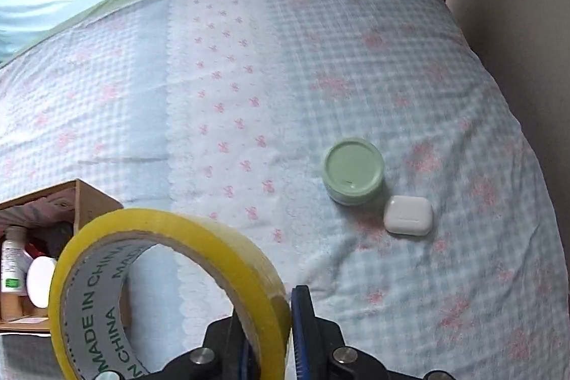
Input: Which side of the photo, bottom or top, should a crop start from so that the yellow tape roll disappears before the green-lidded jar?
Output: bottom
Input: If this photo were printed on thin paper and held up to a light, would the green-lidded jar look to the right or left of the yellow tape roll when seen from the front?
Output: right
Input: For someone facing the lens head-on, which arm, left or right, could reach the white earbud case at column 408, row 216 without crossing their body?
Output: left
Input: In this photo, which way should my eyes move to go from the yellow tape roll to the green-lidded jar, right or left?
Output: right
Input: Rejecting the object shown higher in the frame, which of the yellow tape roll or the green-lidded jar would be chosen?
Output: the yellow tape roll
